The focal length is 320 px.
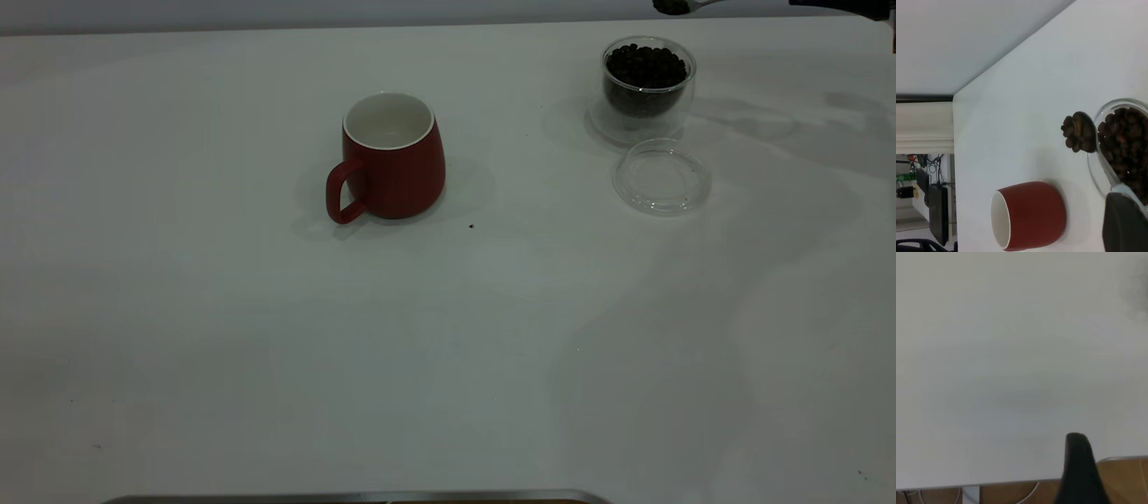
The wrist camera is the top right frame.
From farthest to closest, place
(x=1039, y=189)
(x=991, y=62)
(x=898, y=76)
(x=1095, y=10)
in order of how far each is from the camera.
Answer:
(x=898, y=76), (x=991, y=62), (x=1039, y=189), (x=1095, y=10)

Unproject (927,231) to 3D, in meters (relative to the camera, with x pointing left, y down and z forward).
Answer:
(0.800, 0.895, 2.691)

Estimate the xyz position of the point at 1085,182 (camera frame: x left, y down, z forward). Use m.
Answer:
(-0.081, 0.072, 0.410)

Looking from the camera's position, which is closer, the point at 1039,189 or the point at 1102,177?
the point at 1102,177

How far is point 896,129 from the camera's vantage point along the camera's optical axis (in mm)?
990

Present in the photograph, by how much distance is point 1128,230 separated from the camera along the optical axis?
9.5 cm

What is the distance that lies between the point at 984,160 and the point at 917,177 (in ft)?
5.524

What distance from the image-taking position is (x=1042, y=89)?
0.502m

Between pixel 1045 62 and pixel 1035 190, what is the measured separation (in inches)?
7.69

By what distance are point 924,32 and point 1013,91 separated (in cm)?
18.5

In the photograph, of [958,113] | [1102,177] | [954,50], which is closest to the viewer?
[1102,177]

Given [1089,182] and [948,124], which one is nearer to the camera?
[1089,182]

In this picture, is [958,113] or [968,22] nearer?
[968,22]

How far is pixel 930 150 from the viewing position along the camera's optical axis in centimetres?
104.1

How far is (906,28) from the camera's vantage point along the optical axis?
0.515 metres

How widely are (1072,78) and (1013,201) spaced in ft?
0.600

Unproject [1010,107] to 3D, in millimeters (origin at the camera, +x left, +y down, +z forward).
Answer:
(23, -36, 617)

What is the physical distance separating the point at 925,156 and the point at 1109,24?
1788mm

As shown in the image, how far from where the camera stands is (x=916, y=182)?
242.1 cm

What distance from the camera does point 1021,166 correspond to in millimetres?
577

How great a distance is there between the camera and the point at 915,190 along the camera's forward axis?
8.133 ft

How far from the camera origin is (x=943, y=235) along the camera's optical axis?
4.741 feet

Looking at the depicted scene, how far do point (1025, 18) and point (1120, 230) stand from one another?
0.435 metres
